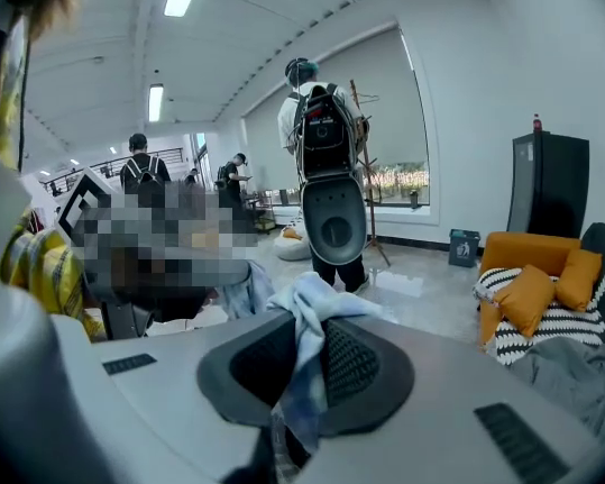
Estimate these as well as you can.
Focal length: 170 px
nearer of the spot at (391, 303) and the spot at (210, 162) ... spot at (391, 303)
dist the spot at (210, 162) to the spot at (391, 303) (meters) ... 5.11
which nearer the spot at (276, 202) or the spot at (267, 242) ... spot at (267, 242)
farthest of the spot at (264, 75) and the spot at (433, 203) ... spot at (264, 75)
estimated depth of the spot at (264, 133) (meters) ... 2.84
